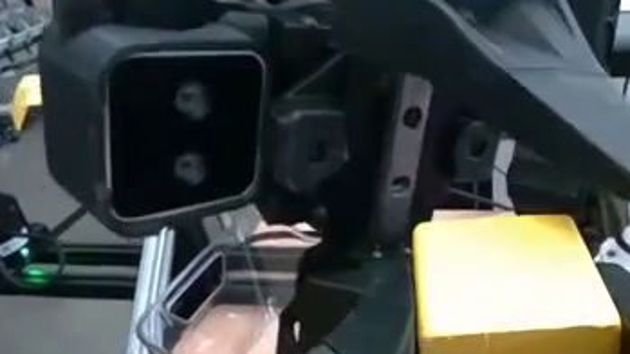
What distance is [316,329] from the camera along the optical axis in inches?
6.32

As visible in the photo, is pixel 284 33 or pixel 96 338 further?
pixel 96 338

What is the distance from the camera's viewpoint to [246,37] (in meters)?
0.16

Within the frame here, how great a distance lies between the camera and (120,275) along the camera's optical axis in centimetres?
66.2

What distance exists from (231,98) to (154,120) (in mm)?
20

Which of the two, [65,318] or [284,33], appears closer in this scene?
[284,33]

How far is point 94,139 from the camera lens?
0.14 meters

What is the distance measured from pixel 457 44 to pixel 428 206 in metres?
0.07

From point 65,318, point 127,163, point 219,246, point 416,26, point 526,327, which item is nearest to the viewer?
point 526,327

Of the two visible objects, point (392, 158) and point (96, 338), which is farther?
point (96, 338)

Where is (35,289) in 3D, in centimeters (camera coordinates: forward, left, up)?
(67.4, 28.6, -11.9)

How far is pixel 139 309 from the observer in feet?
1.81

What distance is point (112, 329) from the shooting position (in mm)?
633

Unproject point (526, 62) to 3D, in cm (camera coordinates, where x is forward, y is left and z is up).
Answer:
(11.4, -4.2, 2.3)

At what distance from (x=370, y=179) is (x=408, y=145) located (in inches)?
0.59

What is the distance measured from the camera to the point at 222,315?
591mm

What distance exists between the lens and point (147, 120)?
0.15 m

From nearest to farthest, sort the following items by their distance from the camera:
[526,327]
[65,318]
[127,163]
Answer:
[526,327]
[127,163]
[65,318]

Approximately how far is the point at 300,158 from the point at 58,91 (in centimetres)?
5.9

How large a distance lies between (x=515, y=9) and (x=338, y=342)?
0.10m

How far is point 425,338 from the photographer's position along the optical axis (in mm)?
80

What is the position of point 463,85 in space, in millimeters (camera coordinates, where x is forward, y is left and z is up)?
(118, -30, 19)

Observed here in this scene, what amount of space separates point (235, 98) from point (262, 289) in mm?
462
